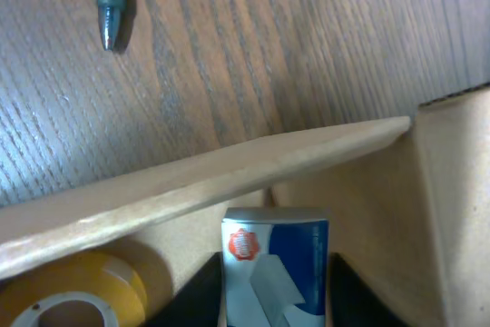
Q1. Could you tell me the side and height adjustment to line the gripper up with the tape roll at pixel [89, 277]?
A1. Go 2.8 inches left and 0.7 inches down.

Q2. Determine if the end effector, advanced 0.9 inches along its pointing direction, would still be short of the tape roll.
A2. no

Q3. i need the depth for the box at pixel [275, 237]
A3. Estimated at 3.1 inches.

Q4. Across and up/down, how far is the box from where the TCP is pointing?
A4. The move is 0.0 inches right and 0.8 inches up.

